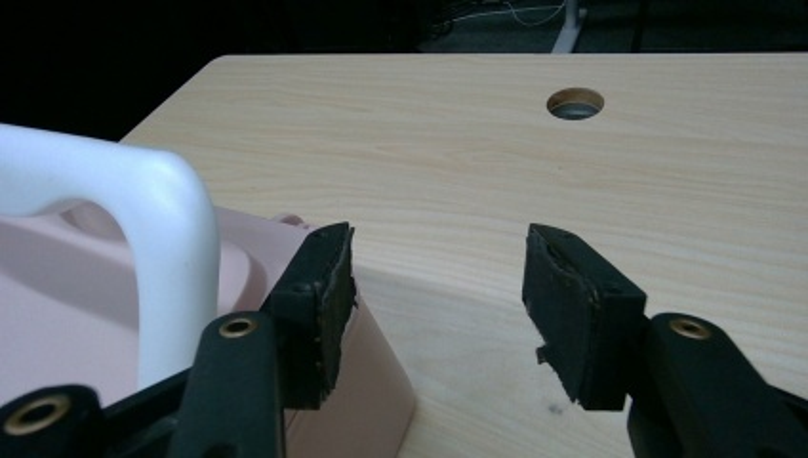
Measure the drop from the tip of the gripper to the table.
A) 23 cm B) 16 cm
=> B
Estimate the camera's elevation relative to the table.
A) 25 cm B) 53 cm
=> A
